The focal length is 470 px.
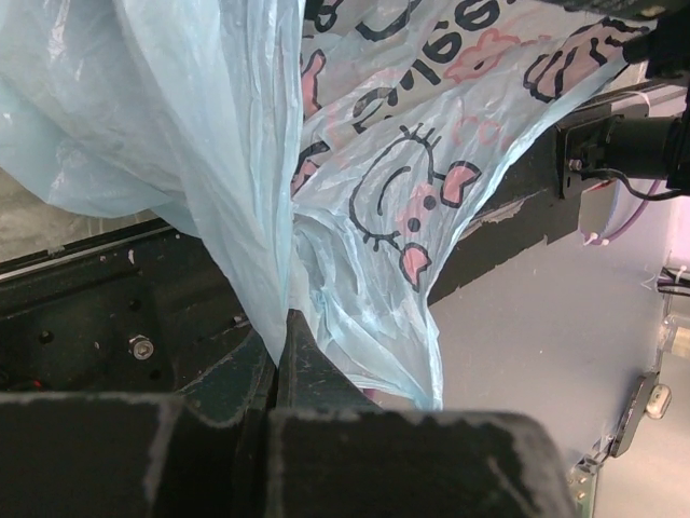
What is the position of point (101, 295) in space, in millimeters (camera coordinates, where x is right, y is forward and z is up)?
(-114, 209, -17)

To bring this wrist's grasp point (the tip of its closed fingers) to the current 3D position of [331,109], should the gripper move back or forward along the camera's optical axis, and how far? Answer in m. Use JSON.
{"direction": "forward", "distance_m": 0.064}

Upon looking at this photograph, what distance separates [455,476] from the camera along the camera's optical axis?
0.103ft

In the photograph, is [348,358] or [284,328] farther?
[348,358]

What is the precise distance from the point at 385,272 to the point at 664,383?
94.8 centimetres

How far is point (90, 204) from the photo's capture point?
0.647 feet

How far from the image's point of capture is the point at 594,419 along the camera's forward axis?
712 mm

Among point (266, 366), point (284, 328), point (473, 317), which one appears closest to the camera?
point (266, 366)

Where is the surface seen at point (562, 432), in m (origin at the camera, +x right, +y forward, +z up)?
(0.286, 0.636, -0.229)

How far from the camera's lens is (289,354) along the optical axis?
0.101m

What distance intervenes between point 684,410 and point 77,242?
1.108 metres

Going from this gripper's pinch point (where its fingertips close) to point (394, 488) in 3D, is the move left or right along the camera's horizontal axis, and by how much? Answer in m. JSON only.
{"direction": "right", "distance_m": 0.022}

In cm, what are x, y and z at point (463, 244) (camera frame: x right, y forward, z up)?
(9.6, 39.2, 1.2)

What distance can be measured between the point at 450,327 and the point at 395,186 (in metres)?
0.225

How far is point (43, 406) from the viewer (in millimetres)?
32

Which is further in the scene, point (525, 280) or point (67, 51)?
point (525, 280)

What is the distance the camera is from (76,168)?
191 millimetres

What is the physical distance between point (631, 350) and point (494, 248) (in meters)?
0.472

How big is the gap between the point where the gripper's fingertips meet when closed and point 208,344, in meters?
0.125

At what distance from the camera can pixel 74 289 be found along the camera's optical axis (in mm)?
202

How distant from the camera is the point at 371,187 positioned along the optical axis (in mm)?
214

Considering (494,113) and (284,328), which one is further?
(494,113)

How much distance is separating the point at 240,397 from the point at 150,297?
17.2 cm

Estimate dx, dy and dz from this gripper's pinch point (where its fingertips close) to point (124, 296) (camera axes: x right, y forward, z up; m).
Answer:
(-0.088, 0.068, 0.000)

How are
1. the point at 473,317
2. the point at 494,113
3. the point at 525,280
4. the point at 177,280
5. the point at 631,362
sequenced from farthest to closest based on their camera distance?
the point at 631,362 → the point at 525,280 → the point at 473,317 → the point at 177,280 → the point at 494,113

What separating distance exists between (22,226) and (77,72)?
0.069m

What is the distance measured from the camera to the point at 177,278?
0.777ft
